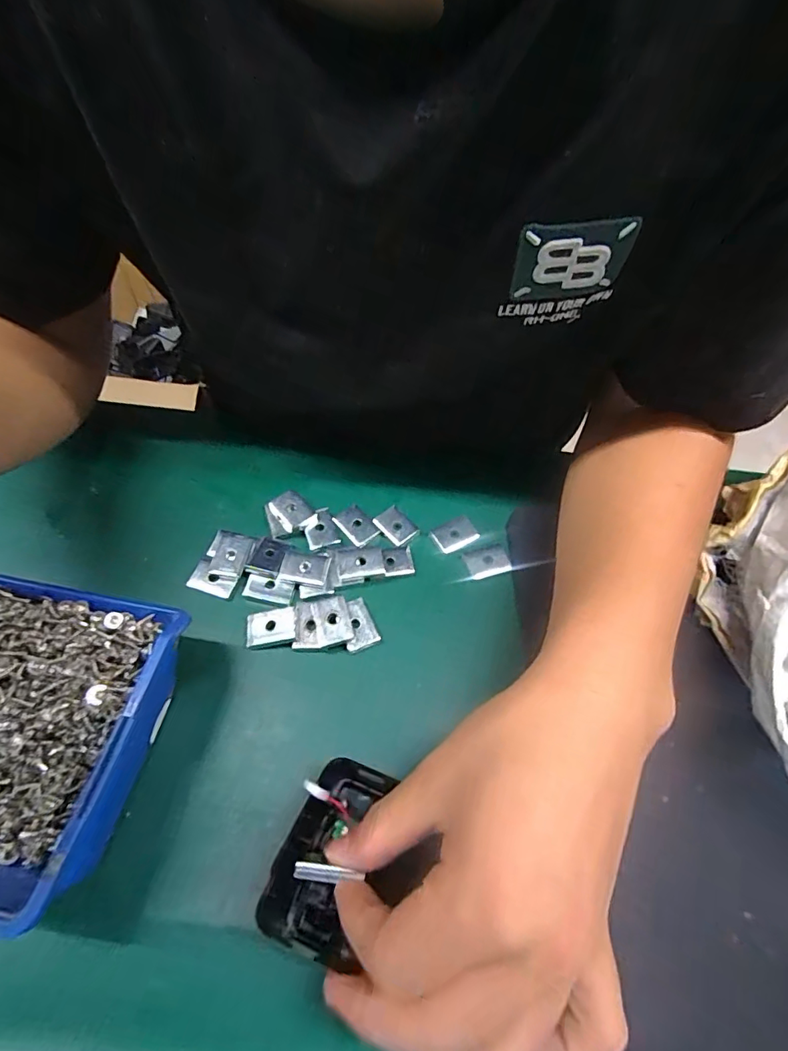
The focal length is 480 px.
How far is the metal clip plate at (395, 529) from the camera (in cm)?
31.6
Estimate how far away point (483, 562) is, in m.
0.302
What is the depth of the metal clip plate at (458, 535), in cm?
31.4
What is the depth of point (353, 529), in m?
0.311
